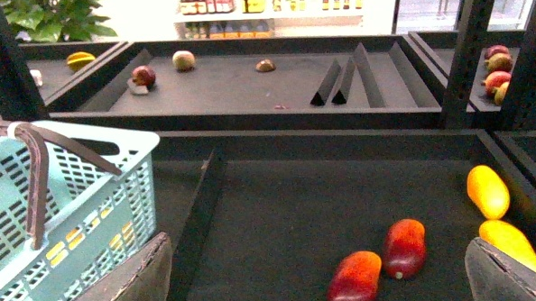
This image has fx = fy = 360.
Relative to the gripper, the handle at (34, 137) is on the left.
The approach depth from the fingertips to the handle at (34, 137) is about 9.5 in.
